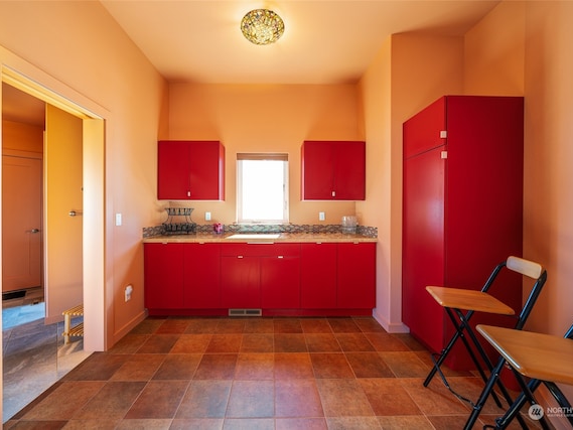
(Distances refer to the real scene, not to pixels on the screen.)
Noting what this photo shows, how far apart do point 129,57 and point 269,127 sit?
1780mm

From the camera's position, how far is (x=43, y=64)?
5.15 feet

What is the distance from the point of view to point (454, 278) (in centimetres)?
197

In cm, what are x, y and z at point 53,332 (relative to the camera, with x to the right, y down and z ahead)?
(-243, 123, 250)

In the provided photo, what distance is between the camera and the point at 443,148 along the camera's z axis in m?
1.97

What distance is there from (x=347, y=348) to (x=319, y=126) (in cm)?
286

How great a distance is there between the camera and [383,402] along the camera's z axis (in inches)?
66.0

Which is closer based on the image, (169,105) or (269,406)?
(269,406)

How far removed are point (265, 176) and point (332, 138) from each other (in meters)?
1.14

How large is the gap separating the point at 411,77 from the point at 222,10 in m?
1.97

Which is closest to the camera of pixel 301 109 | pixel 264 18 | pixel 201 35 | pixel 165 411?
pixel 165 411

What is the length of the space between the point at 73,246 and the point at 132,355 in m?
1.62

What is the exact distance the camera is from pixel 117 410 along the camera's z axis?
62.1 inches

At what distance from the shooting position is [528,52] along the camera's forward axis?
1.87m

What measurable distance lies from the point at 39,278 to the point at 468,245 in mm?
5826

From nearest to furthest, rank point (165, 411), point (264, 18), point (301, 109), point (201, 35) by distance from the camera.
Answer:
point (165, 411), point (264, 18), point (201, 35), point (301, 109)

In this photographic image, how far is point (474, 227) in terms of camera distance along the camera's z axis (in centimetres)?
194

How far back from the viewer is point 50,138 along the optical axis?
8.85 feet

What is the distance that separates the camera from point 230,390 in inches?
69.5

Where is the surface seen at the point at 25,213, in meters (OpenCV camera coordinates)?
(-4.15, -0.02, 3.80)

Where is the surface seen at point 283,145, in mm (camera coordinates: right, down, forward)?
(-48, -1021, 3587)

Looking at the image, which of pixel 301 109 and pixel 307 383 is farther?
pixel 301 109
